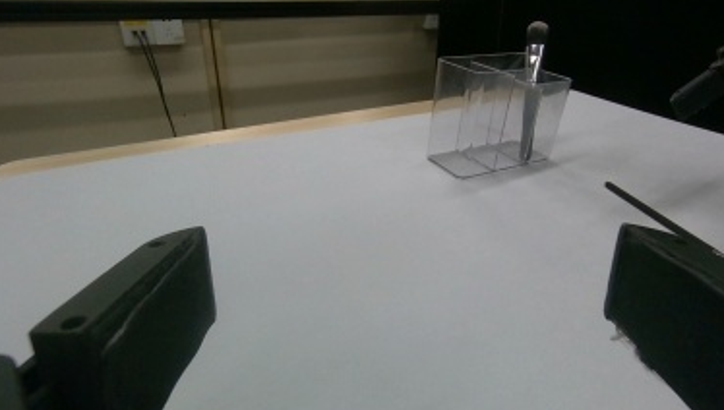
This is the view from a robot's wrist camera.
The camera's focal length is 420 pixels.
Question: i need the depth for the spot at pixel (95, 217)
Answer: approximately 32.0cm

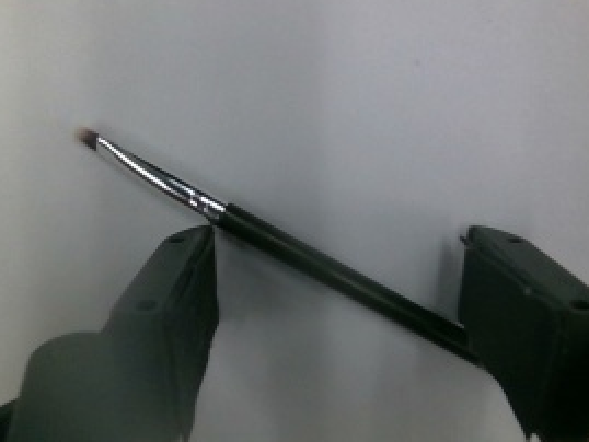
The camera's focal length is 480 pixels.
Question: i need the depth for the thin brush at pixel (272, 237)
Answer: approximately 10.3cm

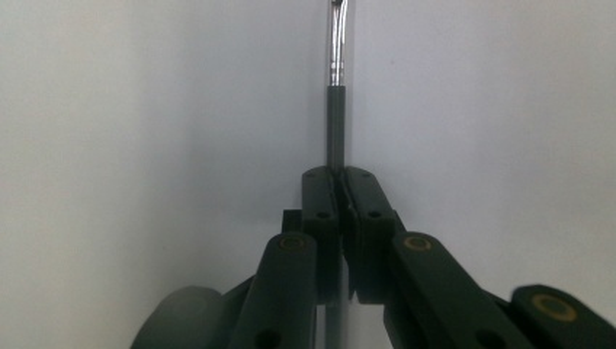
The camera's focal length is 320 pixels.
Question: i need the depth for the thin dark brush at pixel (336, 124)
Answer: approximately 10.5cm

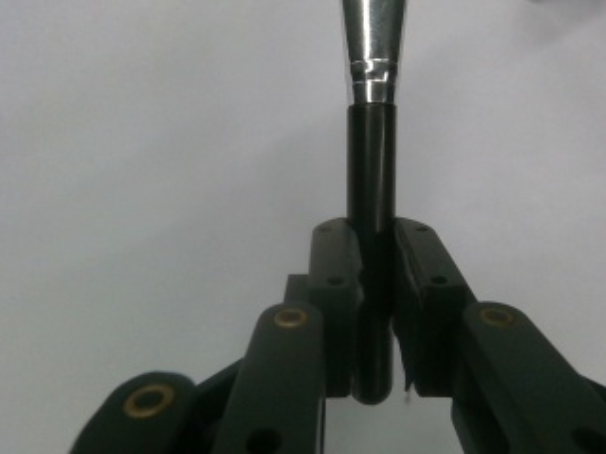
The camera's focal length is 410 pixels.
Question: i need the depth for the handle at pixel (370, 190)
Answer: approximately 8.1cm

